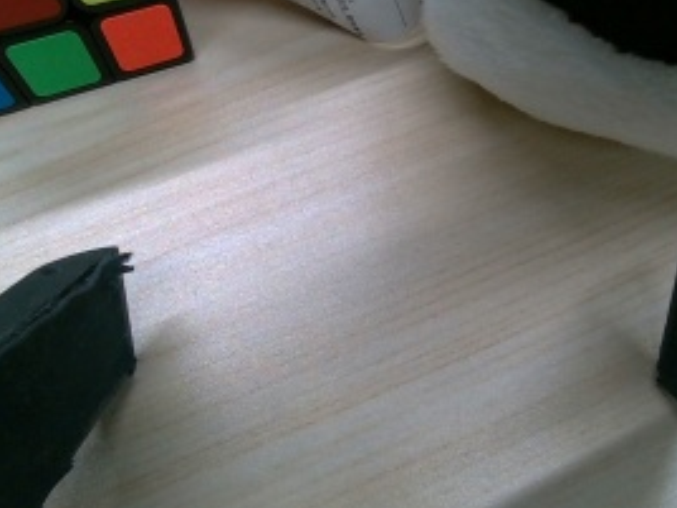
Tell me if the surface at (x=415, y=117) is nearer to the camera than 10 in.
1. Yes
2. No
-> 1
Tell me if the surface at (x=122, y=64) is nearer to the camera than 3 in.
1. No
2. Yes
-> 1
Tell me if the surface at (x=152, y=92) is nearer to the camera than 2.2 in.
1. No
2. Yes
-> 1
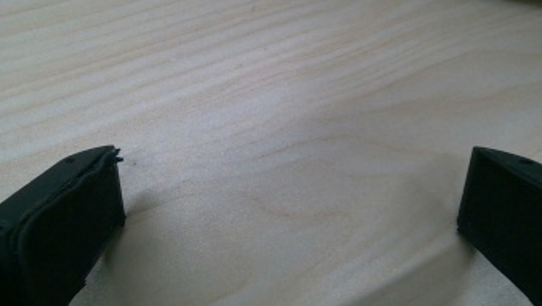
Tell me if the surface at (x=469, y=64) is nearer to the camera than 2 in.
1. No
2. Yes
-> 1
Tell me if the surface at (x=403, y=188) is nearer to the camera than 8 in.
1. Yes
2. No
-> 1
Tell me if the surface at (x=342, y=162) is nearer to the camera than 9 in.
1. Yes
2. No
-> 1
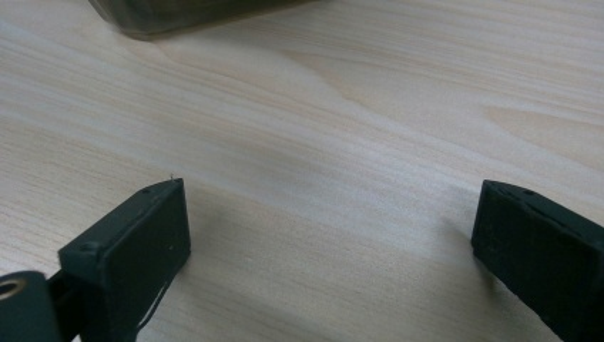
Tell me if the surface at (x=248, y=141) is nearer to the camera than 6.6 in.
1. No
2. Yes
-> 2
Tell me if the surface at (x=99, y=104) is nearer to the camera than 3 in.
1. Yes
2. No
-> 2
Tell me if the surface at (x=188, y=282) is nearer to the camera than 7.8 in.
1. No
2. Yes
-> 2
